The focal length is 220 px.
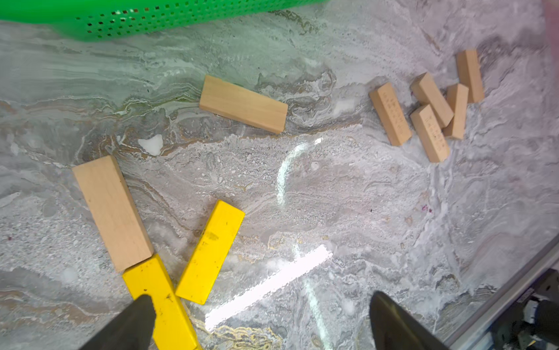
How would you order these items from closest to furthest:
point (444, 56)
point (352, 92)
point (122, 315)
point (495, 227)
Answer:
point (122, 315)
point (352, 92)
point (444, 56)
point (495, 227)

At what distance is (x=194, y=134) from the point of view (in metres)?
0.217

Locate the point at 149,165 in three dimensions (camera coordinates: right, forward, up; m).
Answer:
(-0.124, 0.201, 0.008)

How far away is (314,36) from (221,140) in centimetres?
16.7

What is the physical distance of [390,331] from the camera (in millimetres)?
83

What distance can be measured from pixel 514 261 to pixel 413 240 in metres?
0.248

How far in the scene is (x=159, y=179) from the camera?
204mm

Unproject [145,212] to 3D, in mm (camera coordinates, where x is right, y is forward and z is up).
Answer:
(-127, 199, -33)

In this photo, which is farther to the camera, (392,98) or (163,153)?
(392,98)

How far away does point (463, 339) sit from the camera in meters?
0.370

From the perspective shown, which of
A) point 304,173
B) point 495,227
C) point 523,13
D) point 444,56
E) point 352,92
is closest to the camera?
point 304,173

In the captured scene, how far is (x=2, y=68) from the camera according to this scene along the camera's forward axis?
160 mm

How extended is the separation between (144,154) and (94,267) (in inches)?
4.02

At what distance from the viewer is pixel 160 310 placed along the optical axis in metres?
0.190

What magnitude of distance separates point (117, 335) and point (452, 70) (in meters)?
0.480

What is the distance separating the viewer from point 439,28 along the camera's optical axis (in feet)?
1.175

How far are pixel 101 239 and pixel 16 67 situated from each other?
148 millimetres

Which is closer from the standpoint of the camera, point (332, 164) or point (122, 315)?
point (122, 315)

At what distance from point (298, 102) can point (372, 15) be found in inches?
6.42

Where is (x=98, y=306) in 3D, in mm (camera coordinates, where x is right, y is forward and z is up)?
(-161, 184, -109)

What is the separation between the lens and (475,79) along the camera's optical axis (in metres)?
0.365

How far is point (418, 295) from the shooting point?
0.336 meters

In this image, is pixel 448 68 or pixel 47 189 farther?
pixel 448 68
